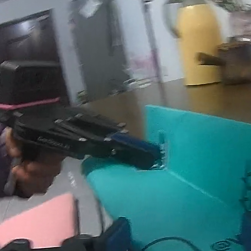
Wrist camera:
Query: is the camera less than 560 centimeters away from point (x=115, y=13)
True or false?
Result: True
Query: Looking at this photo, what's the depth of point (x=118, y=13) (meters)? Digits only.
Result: 3.346
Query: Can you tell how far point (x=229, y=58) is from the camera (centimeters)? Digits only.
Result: 71.0
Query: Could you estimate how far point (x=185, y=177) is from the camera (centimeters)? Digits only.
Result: 21.7
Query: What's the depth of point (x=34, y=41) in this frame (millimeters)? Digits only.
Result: 4687
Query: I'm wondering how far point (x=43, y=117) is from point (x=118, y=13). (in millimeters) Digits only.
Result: 3320
